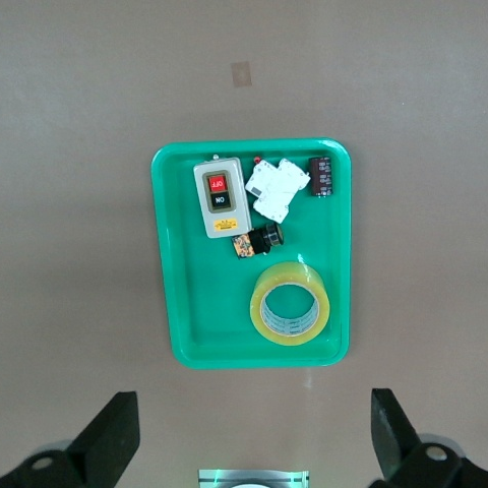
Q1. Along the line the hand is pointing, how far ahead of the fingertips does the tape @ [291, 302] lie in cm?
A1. 42.8

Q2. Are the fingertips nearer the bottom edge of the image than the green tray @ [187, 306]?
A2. yes

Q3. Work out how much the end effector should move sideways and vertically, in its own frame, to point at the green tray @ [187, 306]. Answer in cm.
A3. 13.2 left, 6.2 down

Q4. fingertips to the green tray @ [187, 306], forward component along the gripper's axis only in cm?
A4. 42.4

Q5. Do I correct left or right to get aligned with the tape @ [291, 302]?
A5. right

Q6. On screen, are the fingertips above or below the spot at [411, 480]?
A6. above

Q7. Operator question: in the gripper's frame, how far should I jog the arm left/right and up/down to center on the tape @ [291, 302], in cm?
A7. 2.4 right, 5.7 down

